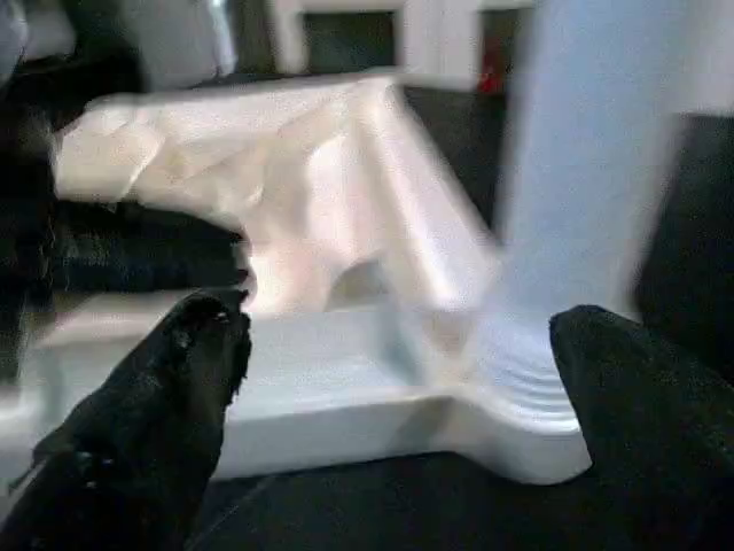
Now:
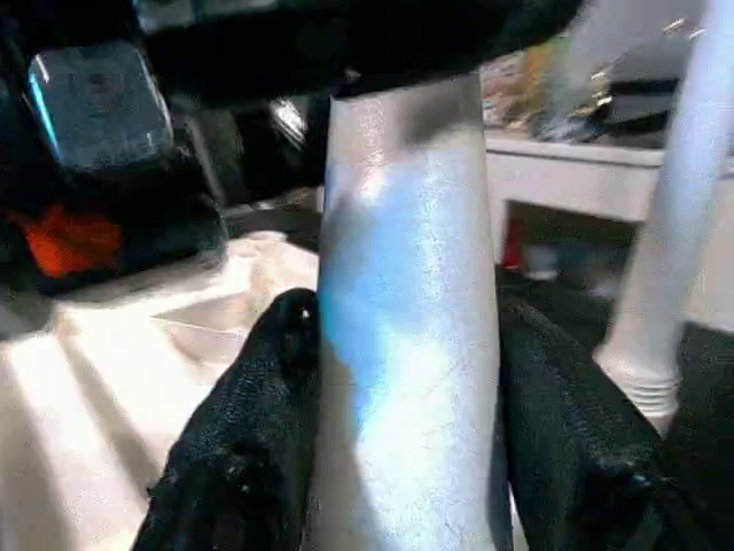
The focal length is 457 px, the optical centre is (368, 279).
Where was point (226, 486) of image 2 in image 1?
on the gripper
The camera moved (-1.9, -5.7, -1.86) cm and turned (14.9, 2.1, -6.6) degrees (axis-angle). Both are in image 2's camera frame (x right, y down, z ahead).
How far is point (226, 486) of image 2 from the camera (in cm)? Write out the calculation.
In image 1: it moves with the camera, so can't triangulate
Depth ≈ 6.0 cm
